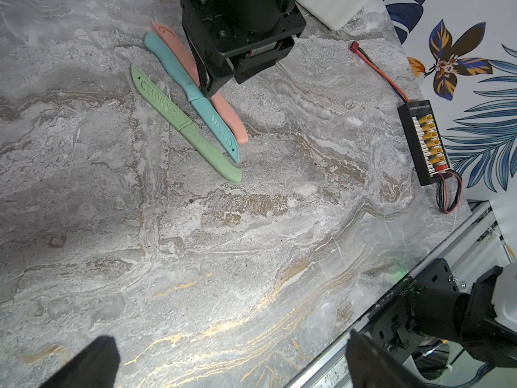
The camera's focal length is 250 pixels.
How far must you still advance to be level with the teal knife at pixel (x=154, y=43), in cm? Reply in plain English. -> 28 centimeters along the approach axis.
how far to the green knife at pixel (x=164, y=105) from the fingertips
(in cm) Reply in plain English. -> Looks like 26 centimeters.
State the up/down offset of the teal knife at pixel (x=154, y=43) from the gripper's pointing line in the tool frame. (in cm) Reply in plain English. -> Go 12 centimeters up.
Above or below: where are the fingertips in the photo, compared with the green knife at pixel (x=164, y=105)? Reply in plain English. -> The fingertips appear below the green knife at pixel (x=164, y=105) in the photo.
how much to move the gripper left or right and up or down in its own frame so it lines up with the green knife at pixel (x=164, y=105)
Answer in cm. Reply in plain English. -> Shift 8 centimeters left and 6 centimeters up.
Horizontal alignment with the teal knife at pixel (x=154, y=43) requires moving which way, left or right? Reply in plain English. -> Going by the photo, left.
